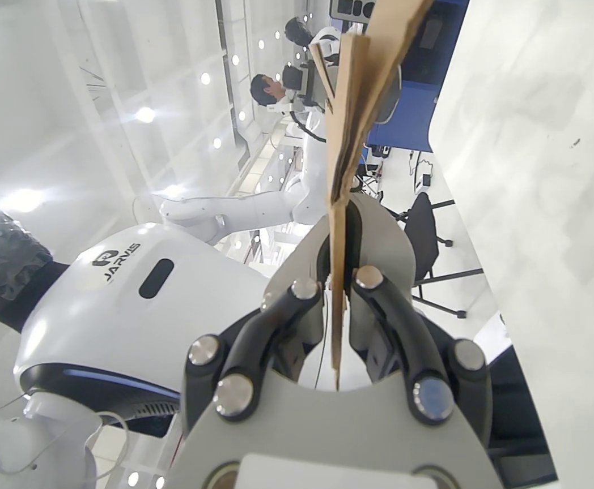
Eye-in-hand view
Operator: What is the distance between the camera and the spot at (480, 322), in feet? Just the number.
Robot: 4.6
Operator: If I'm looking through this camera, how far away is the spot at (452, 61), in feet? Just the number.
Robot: 1.7
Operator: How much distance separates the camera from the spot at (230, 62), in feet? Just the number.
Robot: 18.1
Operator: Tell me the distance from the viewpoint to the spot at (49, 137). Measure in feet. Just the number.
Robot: 10.2
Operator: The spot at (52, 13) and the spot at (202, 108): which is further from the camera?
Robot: spot at (202, 108)
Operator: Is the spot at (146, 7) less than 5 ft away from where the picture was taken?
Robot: No.
